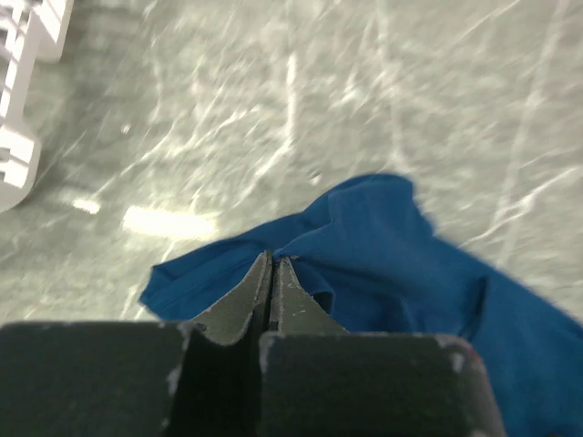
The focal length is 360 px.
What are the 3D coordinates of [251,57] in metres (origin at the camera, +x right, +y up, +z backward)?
(-0.037, 0.158, -0.343)

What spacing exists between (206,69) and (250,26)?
0.207 ft

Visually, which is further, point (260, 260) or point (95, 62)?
point (95, 62)

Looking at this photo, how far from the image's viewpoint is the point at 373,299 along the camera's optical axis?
32.3 cm

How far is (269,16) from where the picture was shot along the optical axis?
35.1cm

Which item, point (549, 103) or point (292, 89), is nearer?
point (292, 89)

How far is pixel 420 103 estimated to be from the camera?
368 millimetres

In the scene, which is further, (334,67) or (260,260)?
(334,67)

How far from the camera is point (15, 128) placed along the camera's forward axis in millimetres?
246

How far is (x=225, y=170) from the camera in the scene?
1.071ft

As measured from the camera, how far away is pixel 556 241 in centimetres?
37.7

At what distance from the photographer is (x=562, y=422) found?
0.348 metres

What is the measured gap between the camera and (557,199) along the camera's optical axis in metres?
0.383

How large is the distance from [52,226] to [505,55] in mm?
488

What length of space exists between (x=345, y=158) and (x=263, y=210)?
0.313 feet

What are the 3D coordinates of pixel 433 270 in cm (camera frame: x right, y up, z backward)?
(13.6, -4.8, -33.9)

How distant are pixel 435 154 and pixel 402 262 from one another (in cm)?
12.3
